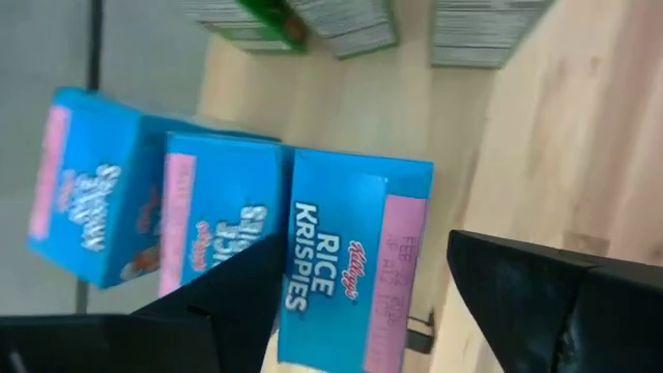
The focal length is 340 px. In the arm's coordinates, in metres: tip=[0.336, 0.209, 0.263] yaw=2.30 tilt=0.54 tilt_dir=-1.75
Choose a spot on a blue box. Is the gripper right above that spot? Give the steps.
Blue box: at (356, 258)
Where the gripper would land: (365, 248)
Gap right in the picture: about 0.000 m
Gap up in the picture: about -0.003 m
Picture right, in the arm's axes = (cos(yaw), sin(yaw)) = (cos(2.30), sin(2.30)) = (-0.666, 0.746)
Picture up, in the arm's axes = (-sin(yaw), cos(yaw)) = (-0.746, -0.666)
Move = gap right * picture right + gap up * picture up = 0.000 * (-0.666, 0.746) + (-0.003) * (-0.746, -0.666) = (0.002, 0.002) m
New position = tip + move = (0.336, 0.209) + (0.002, 0.002) = (0.338, 0.211) m
Distance to move = sqrt(0.002^2 + 0.002^2) = 0.003 m
Lined up (within 0.02 m)? 0.003 < 0.02, so yes
